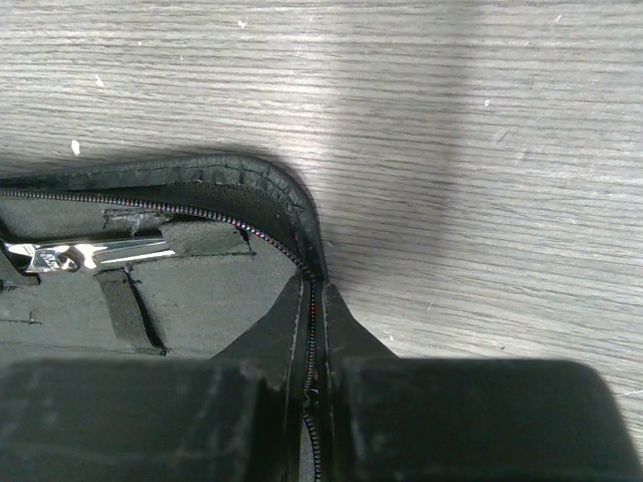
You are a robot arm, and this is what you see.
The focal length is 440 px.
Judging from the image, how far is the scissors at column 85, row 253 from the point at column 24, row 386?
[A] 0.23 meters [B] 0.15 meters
B

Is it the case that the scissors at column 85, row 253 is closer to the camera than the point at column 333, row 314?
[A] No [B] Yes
A

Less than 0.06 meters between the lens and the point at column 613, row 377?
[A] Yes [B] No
B

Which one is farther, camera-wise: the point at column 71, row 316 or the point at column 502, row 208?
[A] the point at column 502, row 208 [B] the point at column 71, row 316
B

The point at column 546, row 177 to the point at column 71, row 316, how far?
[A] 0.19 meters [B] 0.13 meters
A

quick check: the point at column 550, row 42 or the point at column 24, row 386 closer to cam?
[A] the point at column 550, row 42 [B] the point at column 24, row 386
B

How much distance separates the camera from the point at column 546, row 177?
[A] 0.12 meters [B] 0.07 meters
A

